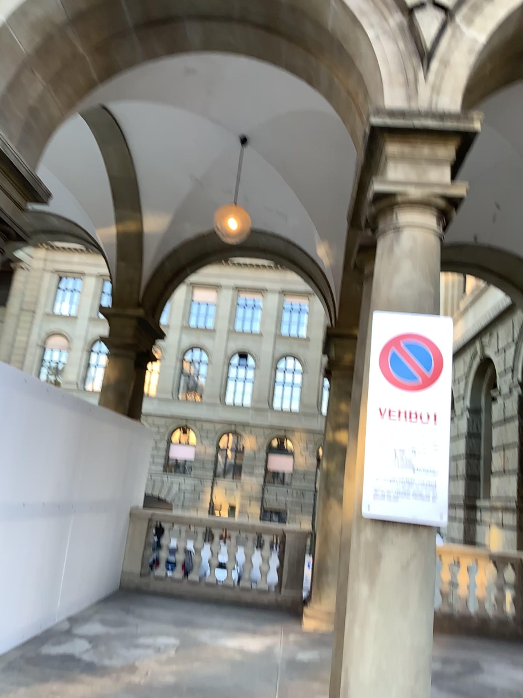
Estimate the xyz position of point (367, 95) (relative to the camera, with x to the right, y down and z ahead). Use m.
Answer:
(0.69, -1.59, 3.76)

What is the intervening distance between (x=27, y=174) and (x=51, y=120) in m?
0.55

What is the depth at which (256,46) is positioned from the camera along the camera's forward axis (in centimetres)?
429

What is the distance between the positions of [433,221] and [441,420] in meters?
1.10

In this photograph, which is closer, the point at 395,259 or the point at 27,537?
the point at 395,259

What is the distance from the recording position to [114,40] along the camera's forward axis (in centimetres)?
442

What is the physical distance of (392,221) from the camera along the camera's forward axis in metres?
3.22

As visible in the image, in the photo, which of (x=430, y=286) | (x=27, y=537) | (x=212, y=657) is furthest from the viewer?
(x=212, y=657)

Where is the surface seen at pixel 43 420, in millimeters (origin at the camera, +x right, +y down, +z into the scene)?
(-1771, 639, 4738)

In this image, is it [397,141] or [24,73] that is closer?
[397,141]

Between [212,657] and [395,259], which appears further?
[212,657]

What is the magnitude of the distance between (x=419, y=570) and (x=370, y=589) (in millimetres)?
252

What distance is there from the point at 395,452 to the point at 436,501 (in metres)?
0.29

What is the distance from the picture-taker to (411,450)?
9.19ft

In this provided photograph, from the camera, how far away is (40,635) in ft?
15.8

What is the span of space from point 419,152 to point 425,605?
2.33 m

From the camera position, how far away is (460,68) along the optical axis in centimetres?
339

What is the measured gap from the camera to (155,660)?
15.5ft

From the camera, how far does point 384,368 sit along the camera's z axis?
115 inches

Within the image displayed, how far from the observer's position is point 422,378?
2.89 metres

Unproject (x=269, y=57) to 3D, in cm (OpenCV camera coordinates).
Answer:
(7, -215, 439)

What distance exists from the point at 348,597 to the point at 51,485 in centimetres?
306

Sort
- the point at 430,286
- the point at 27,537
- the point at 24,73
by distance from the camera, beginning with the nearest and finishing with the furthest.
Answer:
the point at 430,286 < the point at 24,73 < the point at 27,537
